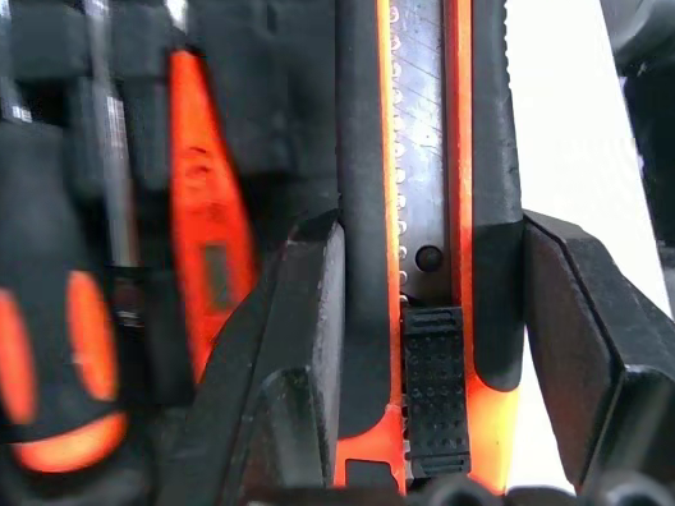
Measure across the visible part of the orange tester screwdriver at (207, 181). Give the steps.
Physical size ≈ 1.6 cm
Opposite edges: (171, 185), (236, 179)
Apparent size = √((236 - 171)² + (185 - 179)²) = 65 px
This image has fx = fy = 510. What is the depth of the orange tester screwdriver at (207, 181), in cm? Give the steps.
Depth = focal length · physical size / apparent size = 510 · 1.6 / 65 = 12.6 cm
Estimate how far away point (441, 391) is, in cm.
9.6
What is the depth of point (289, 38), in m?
0.137
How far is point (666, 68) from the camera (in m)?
0.319
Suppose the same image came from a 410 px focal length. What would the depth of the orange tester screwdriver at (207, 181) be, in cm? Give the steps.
Depth = focal length · physical size / apparent size = 410 · 1.6 / 65 = 10.1 cm
